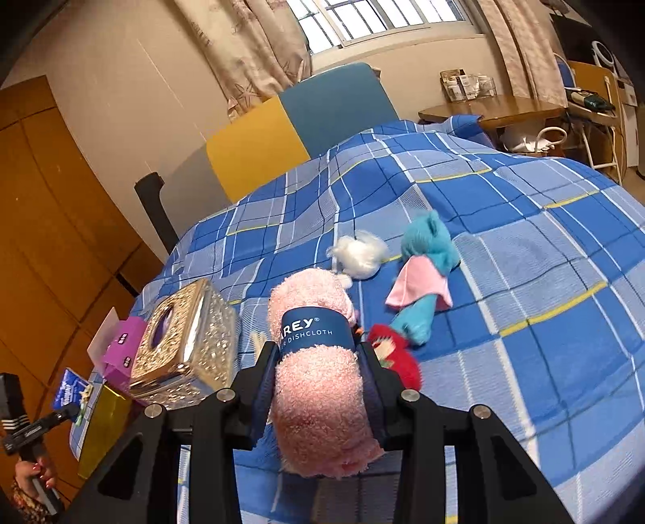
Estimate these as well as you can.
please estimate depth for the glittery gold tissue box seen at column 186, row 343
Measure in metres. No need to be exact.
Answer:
0.23 m.
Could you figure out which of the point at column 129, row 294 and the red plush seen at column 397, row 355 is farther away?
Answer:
The point at column 129, row 294.
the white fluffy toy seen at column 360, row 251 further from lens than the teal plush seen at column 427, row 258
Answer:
Yep.
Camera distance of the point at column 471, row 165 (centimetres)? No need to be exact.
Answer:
38 cm.
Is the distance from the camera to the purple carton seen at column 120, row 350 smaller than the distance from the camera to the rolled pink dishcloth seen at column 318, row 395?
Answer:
Nope.
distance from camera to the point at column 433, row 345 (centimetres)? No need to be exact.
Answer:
21 cm.
